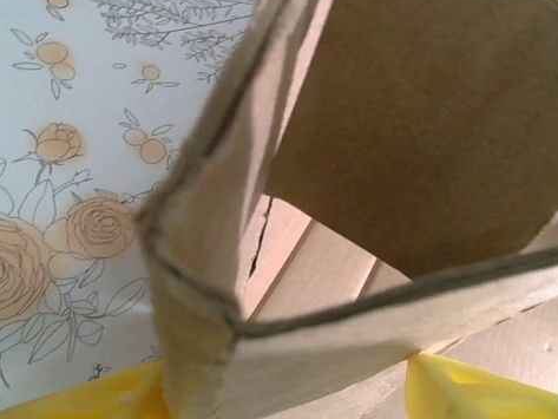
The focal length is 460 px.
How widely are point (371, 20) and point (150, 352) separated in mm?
155

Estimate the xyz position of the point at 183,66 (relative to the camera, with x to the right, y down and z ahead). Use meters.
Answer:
(-0.048, -0.072, 0.234)

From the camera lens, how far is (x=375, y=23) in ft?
0.218

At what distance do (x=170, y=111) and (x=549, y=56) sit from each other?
0.187 metres

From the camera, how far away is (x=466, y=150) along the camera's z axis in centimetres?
7.1

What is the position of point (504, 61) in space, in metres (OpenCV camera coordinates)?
(0.030, -0.020, 0.061)

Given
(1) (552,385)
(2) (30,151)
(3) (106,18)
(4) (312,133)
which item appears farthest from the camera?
(1) (552,385)

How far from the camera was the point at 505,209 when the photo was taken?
2.87 inches

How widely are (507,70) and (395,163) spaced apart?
0.023m

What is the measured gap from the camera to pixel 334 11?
6.8cm

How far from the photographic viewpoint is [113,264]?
186 millimetres

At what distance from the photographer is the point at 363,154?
8.0cm

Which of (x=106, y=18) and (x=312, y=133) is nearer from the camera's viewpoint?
(x=312, y=133)

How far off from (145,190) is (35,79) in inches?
2.60

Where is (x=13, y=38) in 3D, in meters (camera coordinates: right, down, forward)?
(-0.115, -0.074, 0.199)

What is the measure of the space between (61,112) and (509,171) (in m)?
0.185

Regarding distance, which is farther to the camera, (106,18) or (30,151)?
(106,18)

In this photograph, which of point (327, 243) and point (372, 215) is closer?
point (372, 215)

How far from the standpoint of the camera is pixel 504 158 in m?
0.069

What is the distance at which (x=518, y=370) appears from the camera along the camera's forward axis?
258 mm

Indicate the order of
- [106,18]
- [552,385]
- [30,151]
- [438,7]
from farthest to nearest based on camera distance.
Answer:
[552,385] > [106,18] > [30,151] > [438,7]

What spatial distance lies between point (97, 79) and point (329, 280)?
14.2cm

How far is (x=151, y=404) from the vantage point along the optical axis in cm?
7.7
